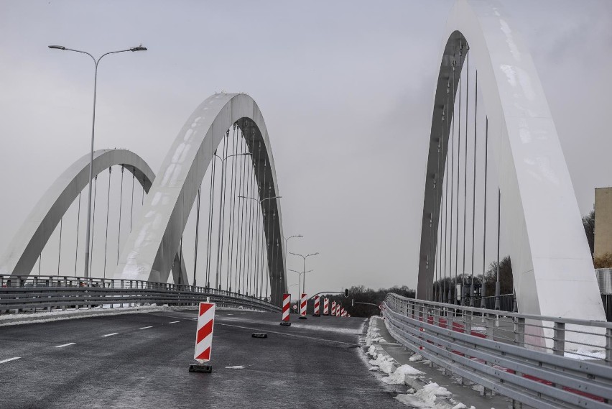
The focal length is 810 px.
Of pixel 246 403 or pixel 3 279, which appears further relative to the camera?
pixel 3 279

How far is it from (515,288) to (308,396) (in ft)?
23.7

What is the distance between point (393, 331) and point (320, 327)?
24.0 feet

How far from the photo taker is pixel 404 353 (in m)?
15.7

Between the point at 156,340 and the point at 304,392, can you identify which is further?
the point at 156,340

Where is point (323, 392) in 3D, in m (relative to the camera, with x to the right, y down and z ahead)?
(0.23, 2.41, 10.38)

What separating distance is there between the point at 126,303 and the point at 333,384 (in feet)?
79.5

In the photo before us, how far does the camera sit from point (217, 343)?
58.7 feet

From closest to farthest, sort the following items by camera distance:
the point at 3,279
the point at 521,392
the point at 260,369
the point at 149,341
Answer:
the point at 521,392 < the point at 260,369 < the point at 149,341 < the point at 3,279

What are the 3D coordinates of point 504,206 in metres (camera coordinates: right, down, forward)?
(4.19, 0.05, 17.09)

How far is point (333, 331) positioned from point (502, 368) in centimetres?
1609

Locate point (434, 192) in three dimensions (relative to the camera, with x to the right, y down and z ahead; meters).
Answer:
(5.68, -0.54, 35.72)

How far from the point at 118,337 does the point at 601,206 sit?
36.1 metres

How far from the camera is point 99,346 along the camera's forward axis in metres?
15.4

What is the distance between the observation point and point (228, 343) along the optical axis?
18.1 meters

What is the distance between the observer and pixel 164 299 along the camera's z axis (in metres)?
38.0

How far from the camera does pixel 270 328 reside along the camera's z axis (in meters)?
25.2

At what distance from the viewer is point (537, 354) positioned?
7.60 meters

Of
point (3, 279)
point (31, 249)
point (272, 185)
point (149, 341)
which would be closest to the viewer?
point (149, 341)

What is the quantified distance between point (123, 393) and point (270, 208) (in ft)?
196

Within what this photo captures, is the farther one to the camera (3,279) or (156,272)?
(156,272)

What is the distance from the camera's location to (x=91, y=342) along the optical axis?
1623 cm

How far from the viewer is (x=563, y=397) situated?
678 centimetres
